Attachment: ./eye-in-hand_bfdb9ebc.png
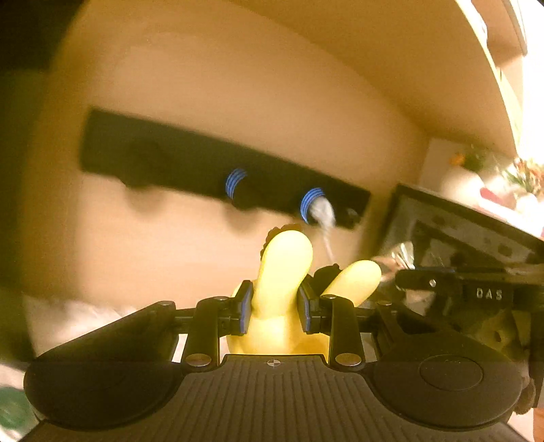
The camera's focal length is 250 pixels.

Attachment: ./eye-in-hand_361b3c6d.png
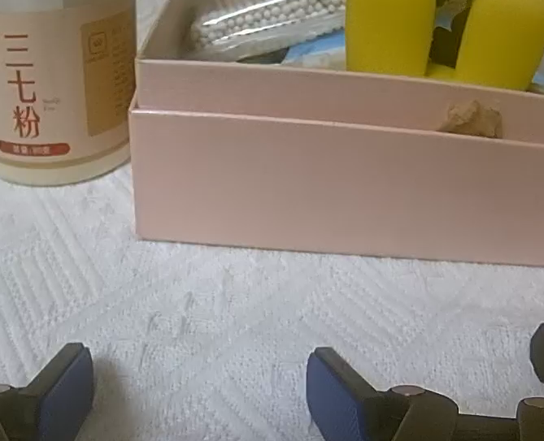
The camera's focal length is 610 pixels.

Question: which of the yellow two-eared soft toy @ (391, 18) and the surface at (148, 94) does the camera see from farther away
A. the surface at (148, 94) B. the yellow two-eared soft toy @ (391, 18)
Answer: B

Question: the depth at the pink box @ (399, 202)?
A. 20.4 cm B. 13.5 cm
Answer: A

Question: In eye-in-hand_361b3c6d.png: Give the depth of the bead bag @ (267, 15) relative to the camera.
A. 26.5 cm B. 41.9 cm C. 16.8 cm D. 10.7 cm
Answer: A

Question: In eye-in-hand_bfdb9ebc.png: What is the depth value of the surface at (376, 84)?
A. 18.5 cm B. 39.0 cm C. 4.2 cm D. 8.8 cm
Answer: B

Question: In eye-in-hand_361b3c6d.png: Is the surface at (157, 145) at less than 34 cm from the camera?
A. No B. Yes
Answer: B

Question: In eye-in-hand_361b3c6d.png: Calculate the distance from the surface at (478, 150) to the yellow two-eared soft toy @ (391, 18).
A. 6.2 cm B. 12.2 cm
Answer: A

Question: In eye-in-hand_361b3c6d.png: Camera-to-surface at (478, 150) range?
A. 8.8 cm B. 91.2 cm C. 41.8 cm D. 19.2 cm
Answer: D

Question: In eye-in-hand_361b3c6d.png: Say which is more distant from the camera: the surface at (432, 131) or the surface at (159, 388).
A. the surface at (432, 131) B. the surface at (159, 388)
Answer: A

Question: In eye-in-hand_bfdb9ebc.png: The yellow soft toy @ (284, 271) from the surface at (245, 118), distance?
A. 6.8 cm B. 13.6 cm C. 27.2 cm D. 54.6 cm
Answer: C

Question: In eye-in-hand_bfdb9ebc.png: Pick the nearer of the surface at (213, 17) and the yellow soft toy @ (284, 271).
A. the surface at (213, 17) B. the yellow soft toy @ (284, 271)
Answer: B

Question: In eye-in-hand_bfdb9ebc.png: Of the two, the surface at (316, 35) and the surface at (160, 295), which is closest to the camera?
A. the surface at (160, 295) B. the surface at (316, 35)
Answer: B

